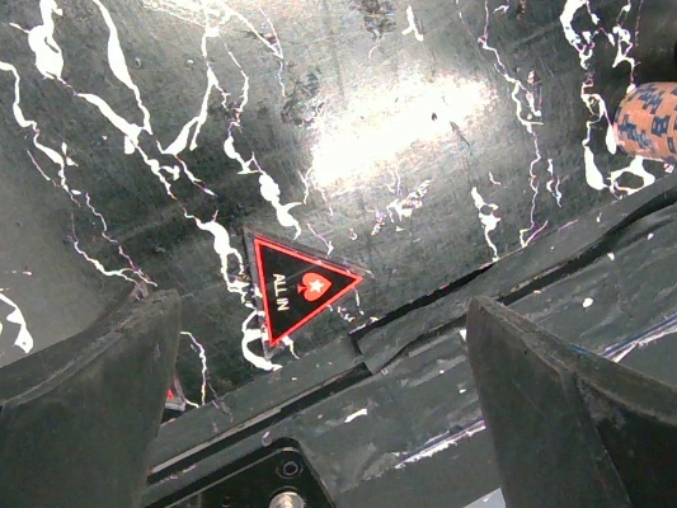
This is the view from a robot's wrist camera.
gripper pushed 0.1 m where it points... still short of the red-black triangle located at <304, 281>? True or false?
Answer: False.
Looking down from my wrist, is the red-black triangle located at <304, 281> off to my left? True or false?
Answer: True.
